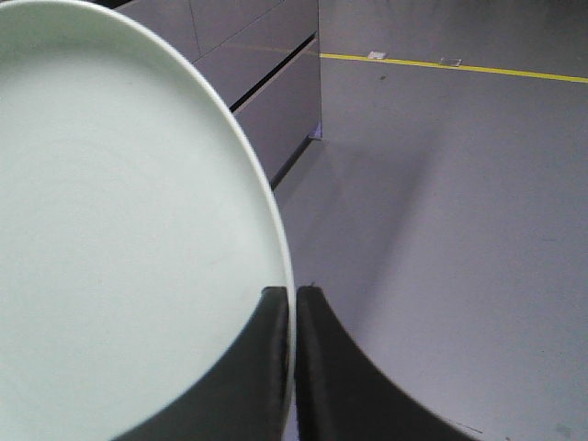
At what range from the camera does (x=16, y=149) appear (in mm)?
159

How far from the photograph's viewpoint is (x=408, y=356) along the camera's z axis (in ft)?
3.984

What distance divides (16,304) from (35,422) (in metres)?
0.040

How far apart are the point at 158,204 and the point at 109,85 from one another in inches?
1.73

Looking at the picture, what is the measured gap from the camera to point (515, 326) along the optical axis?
1256 mm

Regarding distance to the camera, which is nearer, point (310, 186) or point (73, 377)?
point (73, 377)

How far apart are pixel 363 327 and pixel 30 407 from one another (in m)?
1.214

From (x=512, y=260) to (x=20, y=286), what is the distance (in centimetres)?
146.9

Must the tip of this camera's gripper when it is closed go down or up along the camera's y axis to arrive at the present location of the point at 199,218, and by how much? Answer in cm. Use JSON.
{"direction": "up", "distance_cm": 2.6}

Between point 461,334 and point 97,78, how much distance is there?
127.9 cm

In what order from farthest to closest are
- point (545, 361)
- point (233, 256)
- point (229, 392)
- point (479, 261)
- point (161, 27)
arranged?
point (479, 261) → point (545, 361) → point (161, 27) → point (233, 256) → point (229, 392)

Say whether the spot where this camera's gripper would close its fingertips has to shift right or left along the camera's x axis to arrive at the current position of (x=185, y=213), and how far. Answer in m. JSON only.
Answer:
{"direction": "left", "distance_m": 0.034}

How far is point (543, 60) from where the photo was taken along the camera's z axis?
245.1cm

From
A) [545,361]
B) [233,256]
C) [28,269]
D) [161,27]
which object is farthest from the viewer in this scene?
[545,361]

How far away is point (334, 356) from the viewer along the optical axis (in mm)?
84

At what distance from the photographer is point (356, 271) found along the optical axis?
4.766ft

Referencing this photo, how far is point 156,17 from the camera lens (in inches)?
38.24

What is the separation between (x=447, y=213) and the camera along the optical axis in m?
1.575

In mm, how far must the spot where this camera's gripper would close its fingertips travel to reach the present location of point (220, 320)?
29

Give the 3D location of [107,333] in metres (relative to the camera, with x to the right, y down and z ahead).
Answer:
(-0.061, 0.043, 0.152)

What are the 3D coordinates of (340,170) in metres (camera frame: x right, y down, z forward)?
(0.191, -0.141, 1.828)

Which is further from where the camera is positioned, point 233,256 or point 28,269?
point 28,269

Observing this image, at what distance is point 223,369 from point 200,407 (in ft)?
0.042

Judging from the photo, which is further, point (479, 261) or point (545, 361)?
point (479, 261)

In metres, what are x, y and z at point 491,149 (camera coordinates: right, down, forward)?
(0.765, -0.216, 1.754)

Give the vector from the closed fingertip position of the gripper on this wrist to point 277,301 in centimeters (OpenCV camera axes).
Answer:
(-0.4, -0.8, -1.6)

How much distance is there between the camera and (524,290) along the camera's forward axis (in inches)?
51.93
